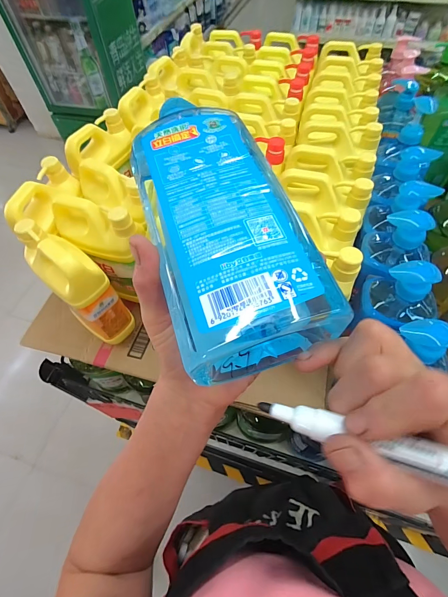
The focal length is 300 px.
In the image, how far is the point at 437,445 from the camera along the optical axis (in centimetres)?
13.6

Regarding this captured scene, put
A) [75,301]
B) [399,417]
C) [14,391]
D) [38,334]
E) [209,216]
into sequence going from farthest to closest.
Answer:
[14,391] > [38,334] > [75,301] > [209,216] > [399,417]

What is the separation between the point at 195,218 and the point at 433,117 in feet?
2.217

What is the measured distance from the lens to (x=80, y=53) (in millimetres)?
1782

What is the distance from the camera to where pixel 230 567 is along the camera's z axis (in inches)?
8.68

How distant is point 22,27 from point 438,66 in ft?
7.456

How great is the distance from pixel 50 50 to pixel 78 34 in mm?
318

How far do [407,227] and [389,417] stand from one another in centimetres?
33.8

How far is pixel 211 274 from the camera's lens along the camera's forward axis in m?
0.157

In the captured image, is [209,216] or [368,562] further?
[368,562]

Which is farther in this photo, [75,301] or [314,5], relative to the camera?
[314,5]

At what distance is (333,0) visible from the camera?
5.315 ft

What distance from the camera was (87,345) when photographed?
57.3 centimetres

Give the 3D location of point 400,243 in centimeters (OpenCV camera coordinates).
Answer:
(23.9, -7.5, 40.6)

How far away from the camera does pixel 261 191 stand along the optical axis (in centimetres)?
18.3

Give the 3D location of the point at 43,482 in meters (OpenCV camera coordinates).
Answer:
(-0.790, 0.806, 1.312)

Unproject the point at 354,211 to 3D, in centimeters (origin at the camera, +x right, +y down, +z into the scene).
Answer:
(17.7, -11.8, 40.7)

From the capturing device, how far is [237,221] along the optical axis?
17.2 centimetres

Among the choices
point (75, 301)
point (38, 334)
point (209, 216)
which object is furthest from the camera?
point (38, 334)

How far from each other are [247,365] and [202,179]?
4.80 inches

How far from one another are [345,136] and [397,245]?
0.249 meters

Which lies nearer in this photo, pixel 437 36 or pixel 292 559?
pixel 292 559

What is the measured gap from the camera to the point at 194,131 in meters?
0.212
